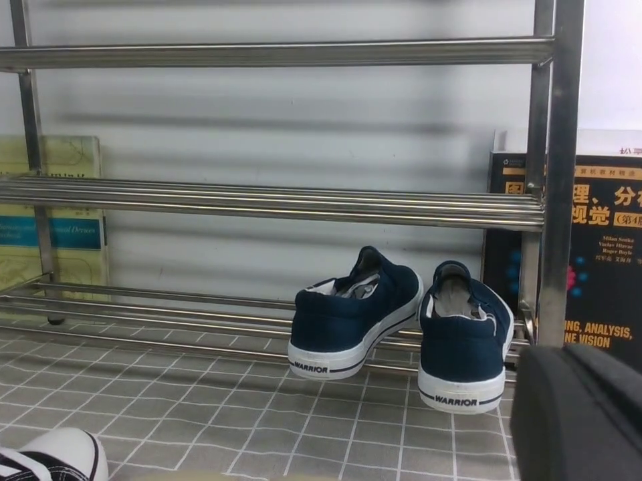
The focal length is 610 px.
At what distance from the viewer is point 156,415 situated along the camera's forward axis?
65.6 cm

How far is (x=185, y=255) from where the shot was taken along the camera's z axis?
935 mm

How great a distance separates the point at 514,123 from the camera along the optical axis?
783mm

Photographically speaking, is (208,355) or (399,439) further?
(208,355)

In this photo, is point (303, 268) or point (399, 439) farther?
point (303, 268)

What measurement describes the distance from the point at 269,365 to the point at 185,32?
0.473 m

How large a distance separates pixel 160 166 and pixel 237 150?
12.5cm

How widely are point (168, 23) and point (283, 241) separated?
13.61 inches

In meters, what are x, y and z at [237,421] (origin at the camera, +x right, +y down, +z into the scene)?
(-0.088, 0.192, 0.636)

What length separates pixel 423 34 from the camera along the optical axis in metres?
0.780

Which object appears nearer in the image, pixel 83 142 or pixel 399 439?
pixel 399 439

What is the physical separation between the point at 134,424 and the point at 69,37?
57.6 centimetres

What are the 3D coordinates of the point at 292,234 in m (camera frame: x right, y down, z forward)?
(-0.042, -0.009, 0.889)

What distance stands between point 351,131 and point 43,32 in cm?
47.7

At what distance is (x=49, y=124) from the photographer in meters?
0.940

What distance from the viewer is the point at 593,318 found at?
0.729 metres

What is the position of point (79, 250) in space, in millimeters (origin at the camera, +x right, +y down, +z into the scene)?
(-376, 16, 947)

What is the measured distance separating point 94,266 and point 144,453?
1.438ft

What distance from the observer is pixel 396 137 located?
823 millimetres

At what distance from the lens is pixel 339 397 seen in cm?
68.3

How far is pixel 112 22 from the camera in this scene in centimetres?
87.1
